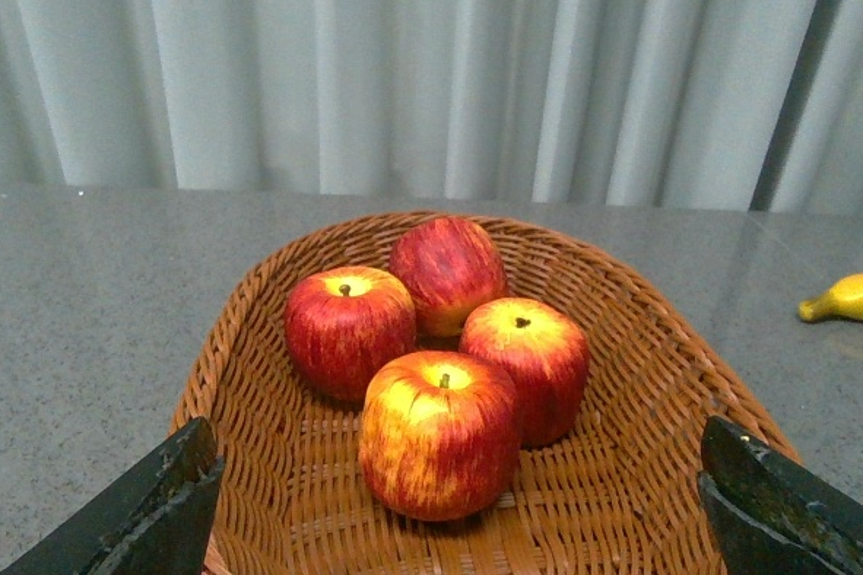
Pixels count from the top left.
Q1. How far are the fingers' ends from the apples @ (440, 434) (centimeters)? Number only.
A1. 12.8

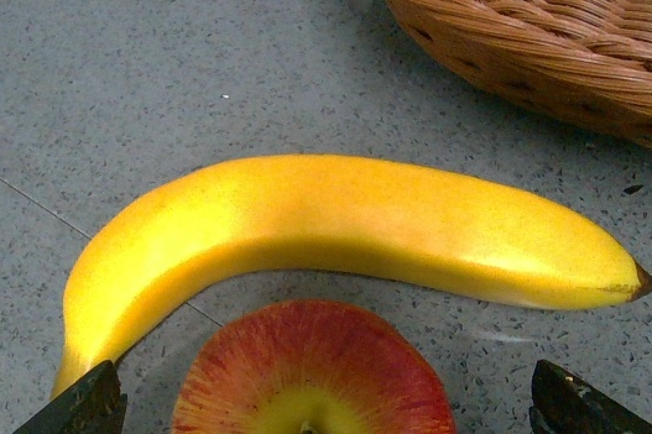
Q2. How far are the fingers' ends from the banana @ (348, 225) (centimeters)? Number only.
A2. 6.4

